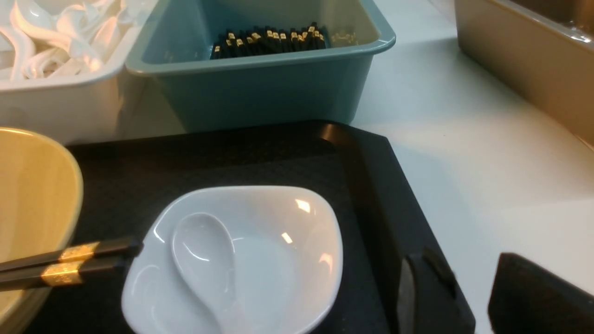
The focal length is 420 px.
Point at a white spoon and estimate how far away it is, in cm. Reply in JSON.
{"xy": [203, 249], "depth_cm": 27.6}
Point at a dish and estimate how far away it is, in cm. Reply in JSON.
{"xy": [277, 218], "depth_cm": 28.8}
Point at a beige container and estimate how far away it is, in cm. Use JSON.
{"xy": [526, 37], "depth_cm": 39.4}
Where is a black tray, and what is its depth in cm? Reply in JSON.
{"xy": [325, 157], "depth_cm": 37.0}
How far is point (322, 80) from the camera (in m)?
0.368
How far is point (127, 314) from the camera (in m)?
0.228
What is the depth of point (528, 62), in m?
0.408
